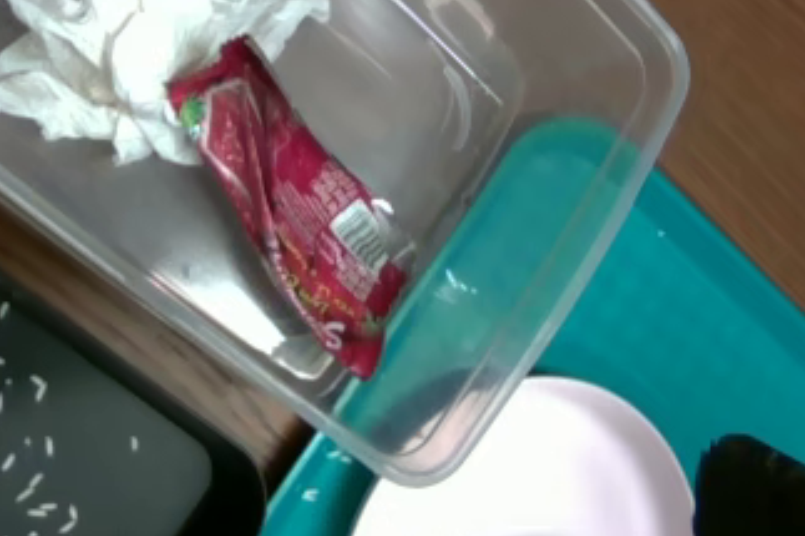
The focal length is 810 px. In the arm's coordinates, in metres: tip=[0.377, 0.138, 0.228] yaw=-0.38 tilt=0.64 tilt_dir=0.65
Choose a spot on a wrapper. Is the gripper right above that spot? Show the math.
Wrapper: at (290, 203)
Spot straight below the gripper: (92, 312)
Offset right in the image ≈ 0.067 m
Offset up in the image ≈ 0.042 m
Image right, in the arm's axes = (cos(yaw), sin(yaw)) = (cos(-0.38), sin(-0.38)) = (0.929, -0.371)
Image up, in the arm's axes = (-sin(yaw), cos(yaw)) = (0.371, 0.929)
Move = offset right × image right + offset up × image up = 0.067 × (0.929, -0.371) + 0.042 × (0.371, 0.929) = (0.078, 0.014) m
New position = tip + move = (0.377, 0.138) + (0.078, 0.014) = (0.455, 0.152) m
Distance to move = √(0.078² + 0.014²) = 0.079 m
Lined up (within 0.02 m)? 0.079 ≥ 0.02, so no
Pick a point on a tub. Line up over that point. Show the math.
Tub: at (609, 53)
Spot straight below the gripper: (92, 312)
Offset right in the image ≈ 0.179 m
Offset up in the image ≈ 0.099 m
Image right, in the arm's axes = (cos(yaw), sin(yaw)) = (cos(-0.38), sin(-0.38)) = (0.929, -0.371)
Image up, in the arm's axes = (-sin(yaw), cos(yaw)) = (0.371, 0.929)
Move = offset right × image right + offset up × image up = 0.179 × (0.929, -0.371) + 0.099 × (0.371, 0.929) = (0.203, 0.026) m
New position = tip + move = (0.377, 0.138) + (0.203, 0.026) = (0.580, 0.164) m
Distance to move = √(0.203² + 0.026²) = 0.205 m
Lined up to begin with (within 0.02 m)? 0.205 ≥ 0.02, so no
